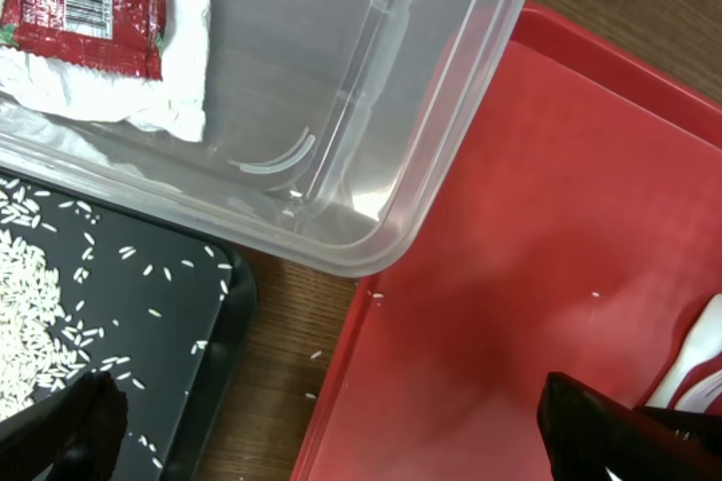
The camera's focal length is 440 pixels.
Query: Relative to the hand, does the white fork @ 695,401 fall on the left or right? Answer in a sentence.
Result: To reach the white fork @ 695,401, the hand has to go right.
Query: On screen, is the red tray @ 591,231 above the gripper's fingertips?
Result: Yes.
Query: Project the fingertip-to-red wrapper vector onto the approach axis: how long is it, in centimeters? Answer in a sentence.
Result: The approach depth from the fingertips to the red wrapper is about 12.1 cm.
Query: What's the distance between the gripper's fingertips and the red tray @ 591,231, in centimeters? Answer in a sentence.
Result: The red tray @ 591,231 lies roughly 23.6 cm from the fingertips.
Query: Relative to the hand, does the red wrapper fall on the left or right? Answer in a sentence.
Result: Measured against the claw, the red wrapper lies left.
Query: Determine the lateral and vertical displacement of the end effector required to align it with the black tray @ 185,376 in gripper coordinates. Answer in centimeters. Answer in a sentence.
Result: To center the black tray @ 185,376 on the tool axis, the gripper moves 7.4 cm to the left and 8.6 cm down.
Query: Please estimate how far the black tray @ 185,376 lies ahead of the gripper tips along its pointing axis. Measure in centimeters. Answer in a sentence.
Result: To be level with the black tray @ 185,376, the gripper must still advance 9.7 cm.
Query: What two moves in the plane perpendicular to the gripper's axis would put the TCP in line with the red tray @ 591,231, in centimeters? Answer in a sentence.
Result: Aligning the claw with the red tray @ 591,231 in the end effector's frame takes 15.9 cm to the right and 3.9 cm down.
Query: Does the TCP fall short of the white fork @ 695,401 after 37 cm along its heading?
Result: No.
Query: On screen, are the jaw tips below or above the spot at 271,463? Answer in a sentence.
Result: In the photo, the jaw tips are above the spot at 271,463.
